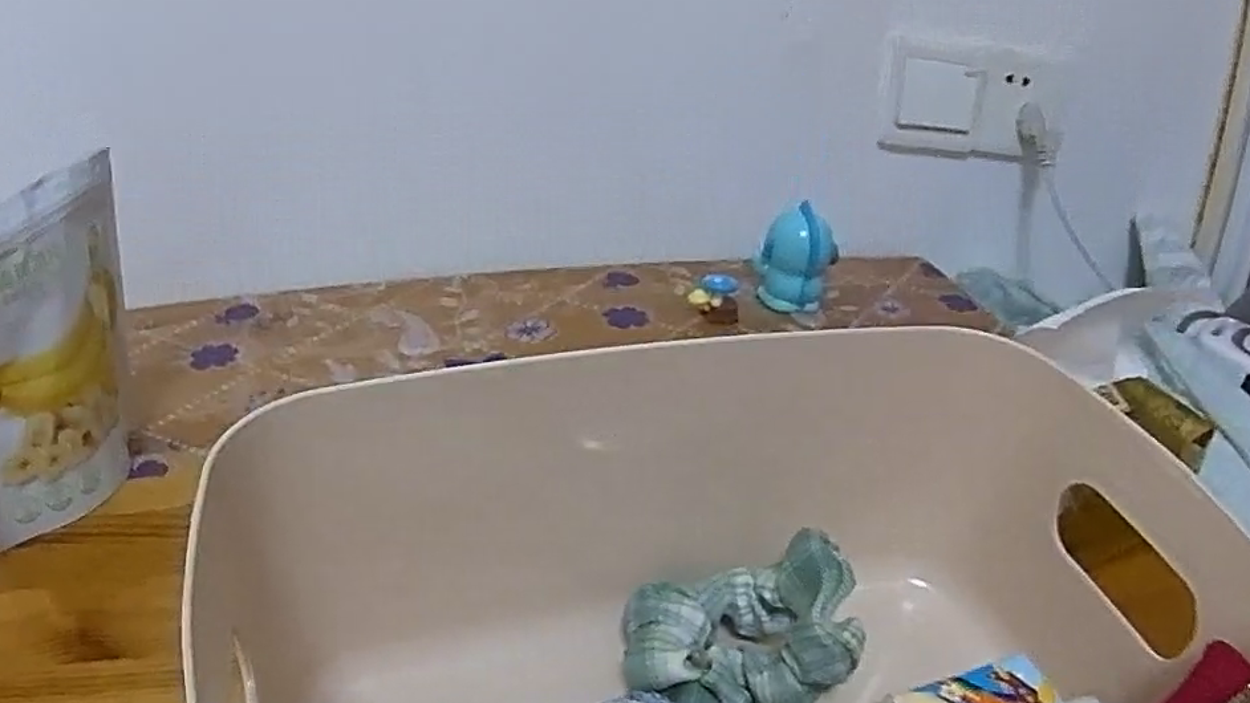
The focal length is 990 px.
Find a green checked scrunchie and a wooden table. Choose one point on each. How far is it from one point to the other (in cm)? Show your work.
Green checked scrunchie: pixel (738, 626), depth ≈ 33.9 cm
Wooden table: pixel (1, 666), depth ≈ 36.5 cm
Difference in the image plane ≈ 28.7 cm
Depth difference = 36.5 - 33.9 = 2.6 cm
Distance = sqrt(difference in the image plane^2 + depth difference^2) = sqrt(28.7^2 + 2.6^2) = 28.8 cm
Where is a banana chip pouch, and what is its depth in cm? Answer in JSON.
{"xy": [35, 361], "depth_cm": 39.6}
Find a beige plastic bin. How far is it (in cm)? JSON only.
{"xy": [373, 480], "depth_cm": 31.9}
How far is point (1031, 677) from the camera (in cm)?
32.7
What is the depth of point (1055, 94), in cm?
65.0
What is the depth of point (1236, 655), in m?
0.23
